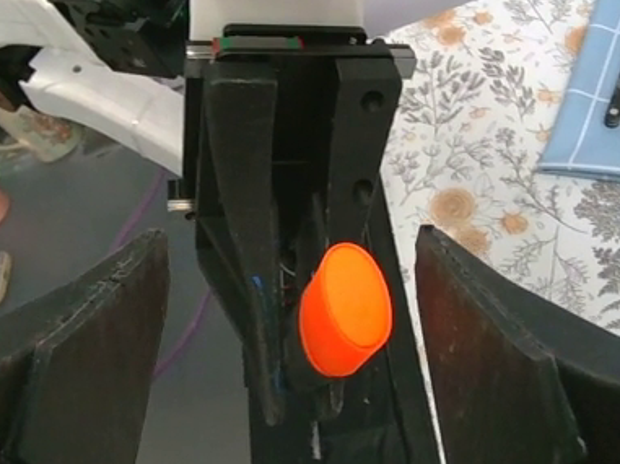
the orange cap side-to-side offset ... 0.5 inches to the right
